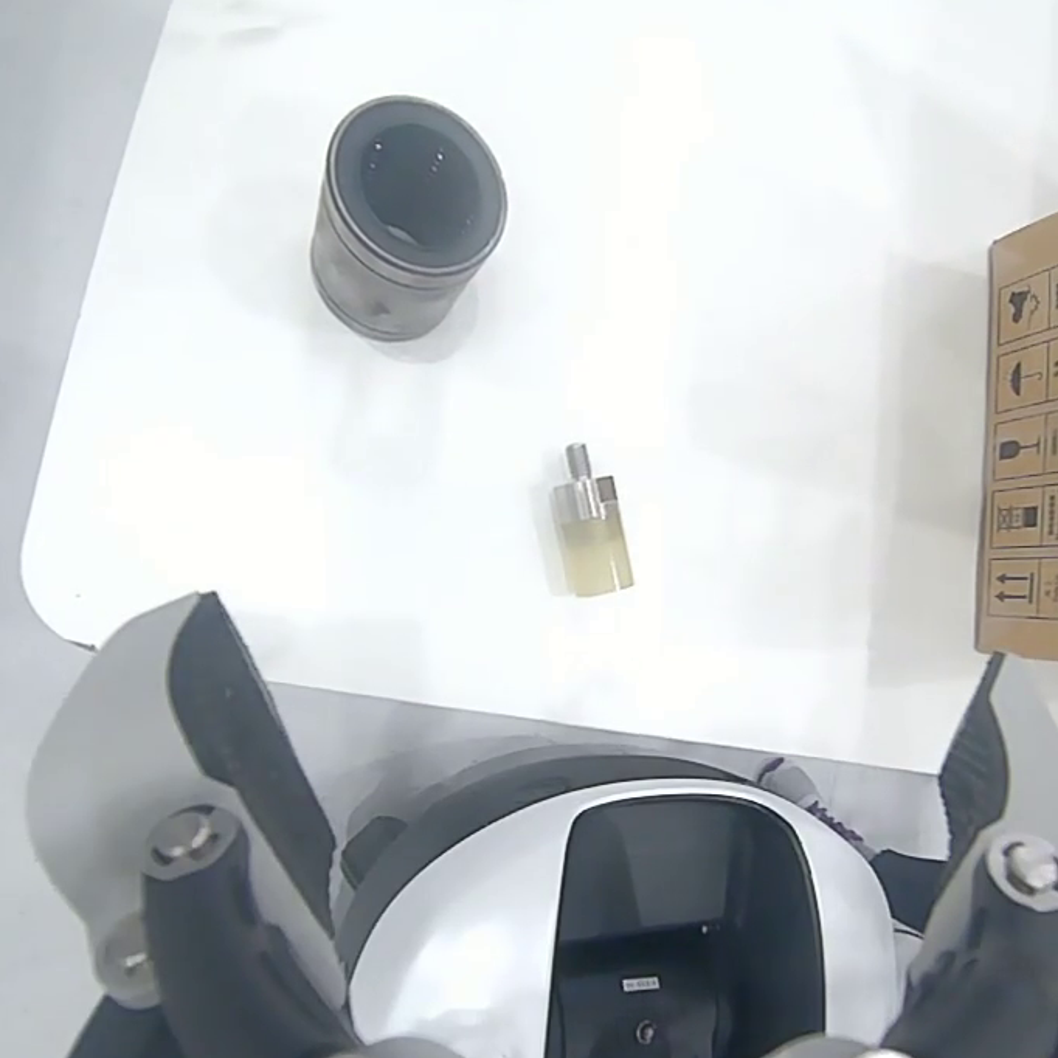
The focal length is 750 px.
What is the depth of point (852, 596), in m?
0.38
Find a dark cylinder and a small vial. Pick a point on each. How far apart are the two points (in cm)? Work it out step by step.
Dark cylinder: pixel (416, 203), depth: about 21.5 cm
Small vial: pixel (582, 504), depth: about 29.4 cm
Offset across the image: about 8.8 cm
Depth offset = 29.4 - 21.5 = 7.9 cm
Distance = sqrt(offset across the image^2 + depth offset^2) = sqrt(8.8^2 + 7.9^2) = 11.8 cm
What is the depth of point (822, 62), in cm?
35.9
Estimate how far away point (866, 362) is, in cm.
38.1
